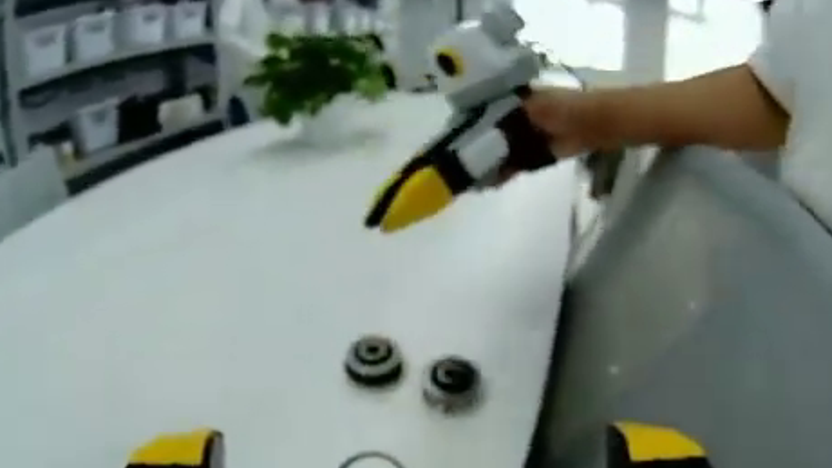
Give me the width of the small round metal wheel at pixel [371, 356], please. Roughly is fine.

About 4 cm, judging by the image.

